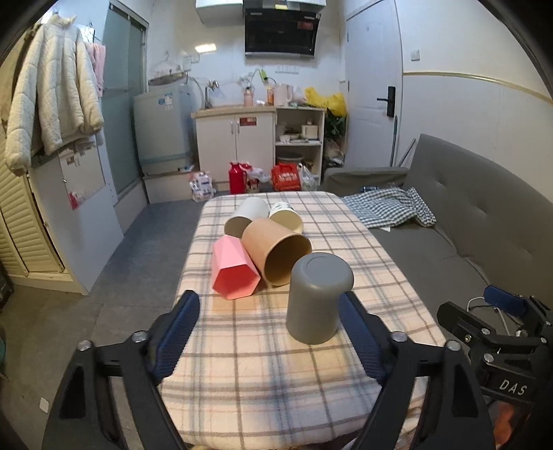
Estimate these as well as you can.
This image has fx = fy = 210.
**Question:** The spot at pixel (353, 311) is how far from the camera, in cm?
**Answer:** 8.6cm.

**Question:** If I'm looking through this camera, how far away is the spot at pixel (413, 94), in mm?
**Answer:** 920mm.

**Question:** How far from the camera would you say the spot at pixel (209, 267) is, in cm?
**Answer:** 36.4cm.

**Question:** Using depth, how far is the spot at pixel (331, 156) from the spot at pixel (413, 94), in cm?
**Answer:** 129.4cm.

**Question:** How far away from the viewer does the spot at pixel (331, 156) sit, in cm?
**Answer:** 218.6cm.

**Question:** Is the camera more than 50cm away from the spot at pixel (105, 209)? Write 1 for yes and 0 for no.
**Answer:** 1

